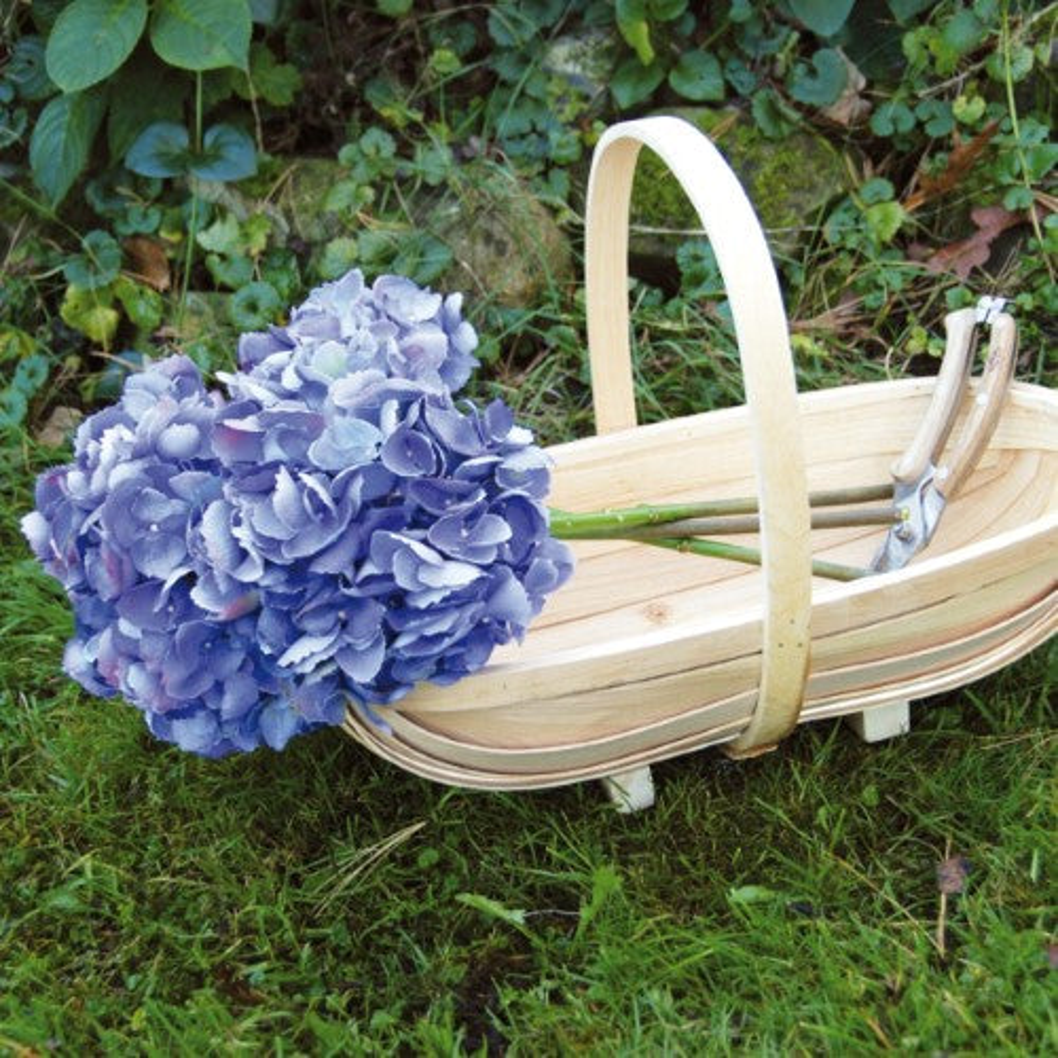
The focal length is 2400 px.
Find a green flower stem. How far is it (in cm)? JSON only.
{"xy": [707, 511], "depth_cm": 153.8}
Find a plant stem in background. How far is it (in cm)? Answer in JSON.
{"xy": [193, 210], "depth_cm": 190.1}
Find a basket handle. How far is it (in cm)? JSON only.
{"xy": [756, 371], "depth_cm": 129.4}
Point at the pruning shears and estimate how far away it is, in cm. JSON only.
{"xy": [938, 424], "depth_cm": 160.5}
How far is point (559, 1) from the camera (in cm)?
194.2
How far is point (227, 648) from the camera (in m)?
1.309
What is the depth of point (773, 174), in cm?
193.1
